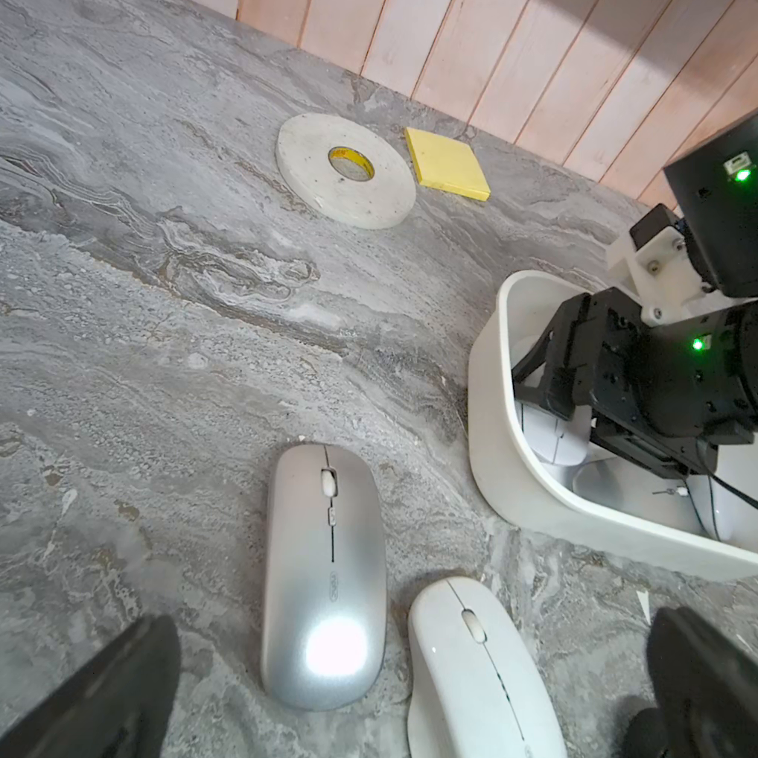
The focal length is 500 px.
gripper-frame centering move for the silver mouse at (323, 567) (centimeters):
left by 3.9, down by 9.2
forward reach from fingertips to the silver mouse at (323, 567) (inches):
3.6
